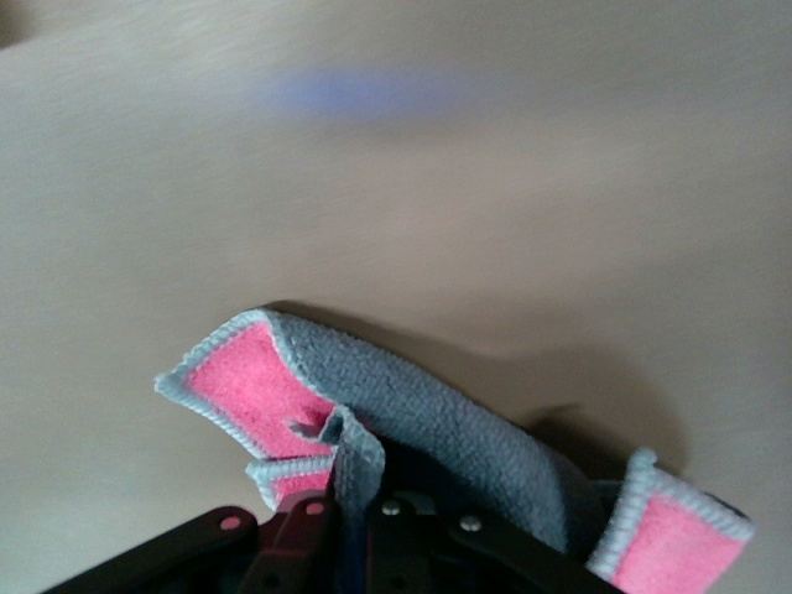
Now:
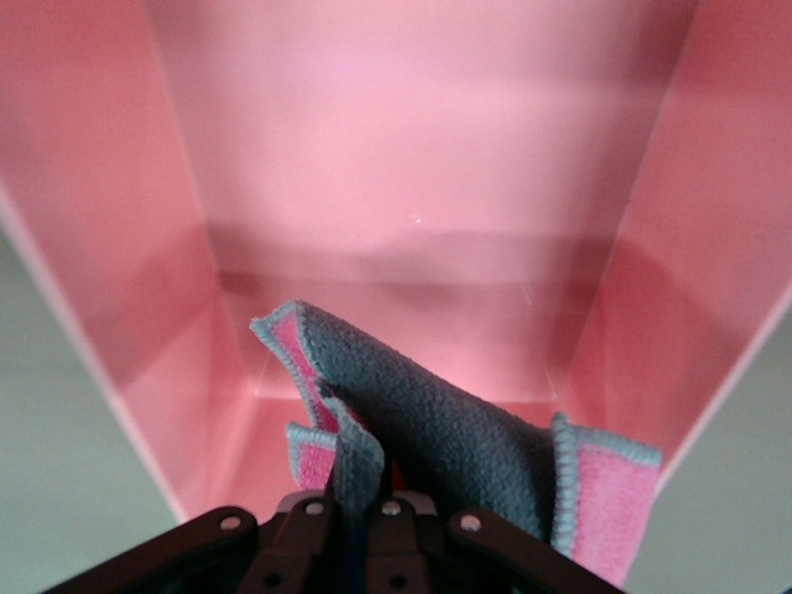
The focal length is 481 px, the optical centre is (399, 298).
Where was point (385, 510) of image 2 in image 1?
on the gripper
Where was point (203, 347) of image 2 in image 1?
out of view
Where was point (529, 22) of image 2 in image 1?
out of view
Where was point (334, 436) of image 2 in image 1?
moved
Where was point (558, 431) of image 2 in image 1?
moved
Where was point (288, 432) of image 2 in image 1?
moved
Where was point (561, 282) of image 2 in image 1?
out of view
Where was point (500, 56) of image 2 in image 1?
out of view
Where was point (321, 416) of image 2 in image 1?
moved
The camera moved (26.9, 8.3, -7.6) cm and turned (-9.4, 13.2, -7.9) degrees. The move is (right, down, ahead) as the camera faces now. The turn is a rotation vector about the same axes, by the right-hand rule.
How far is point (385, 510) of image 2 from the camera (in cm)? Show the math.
In image 1: it moves with the camera, so can't triangulate
Depth ≈ 11.7 cm
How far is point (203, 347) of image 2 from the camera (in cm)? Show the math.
In image 1: out of view, so can't triangulate
Depth ≈ 26.6 cm
